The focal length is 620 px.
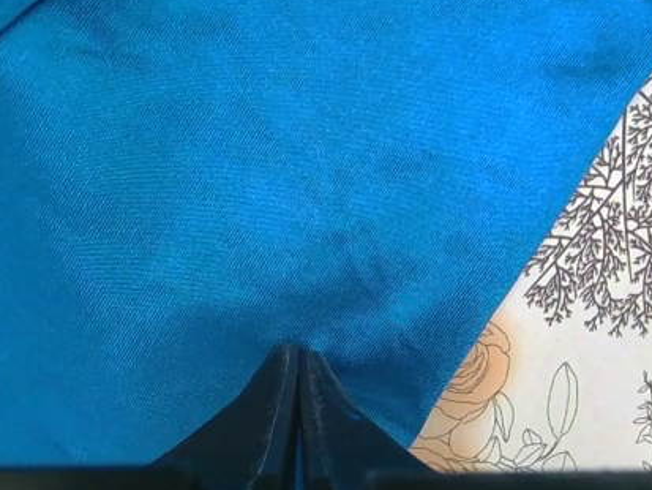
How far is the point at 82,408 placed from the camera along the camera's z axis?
139 mm

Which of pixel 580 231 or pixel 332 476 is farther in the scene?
pixel 580 231

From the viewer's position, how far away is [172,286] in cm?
14.0

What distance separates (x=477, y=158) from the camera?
14.7cm

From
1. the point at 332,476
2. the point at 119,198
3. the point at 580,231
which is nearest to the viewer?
the point at 332,476

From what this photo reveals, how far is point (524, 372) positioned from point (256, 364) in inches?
2.75

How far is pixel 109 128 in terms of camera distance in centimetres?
13.4

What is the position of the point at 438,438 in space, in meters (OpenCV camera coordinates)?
(0.029, 0.050, 0.160)

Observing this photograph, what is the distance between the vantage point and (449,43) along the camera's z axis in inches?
5.59

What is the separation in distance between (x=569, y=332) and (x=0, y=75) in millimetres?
147

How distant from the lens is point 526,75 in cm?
14.6

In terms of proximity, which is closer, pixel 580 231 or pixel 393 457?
pixel 393 457

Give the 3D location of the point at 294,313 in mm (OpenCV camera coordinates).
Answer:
(-8, 16, 146)

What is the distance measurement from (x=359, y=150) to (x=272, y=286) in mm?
37

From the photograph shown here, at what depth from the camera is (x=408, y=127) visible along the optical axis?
0.14m

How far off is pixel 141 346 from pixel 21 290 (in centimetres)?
2.9

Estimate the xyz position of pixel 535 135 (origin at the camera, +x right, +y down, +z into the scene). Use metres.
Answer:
(0.049, -0.026, 0.149)

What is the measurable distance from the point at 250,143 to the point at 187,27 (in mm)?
27

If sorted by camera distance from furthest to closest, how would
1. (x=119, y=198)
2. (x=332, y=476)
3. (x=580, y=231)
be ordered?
(x=580, y=231)
(x=119, y=198)
(x=332, y=476)

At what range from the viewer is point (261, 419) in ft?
0.31

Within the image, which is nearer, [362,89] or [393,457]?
[393,457]

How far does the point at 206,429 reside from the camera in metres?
0.09
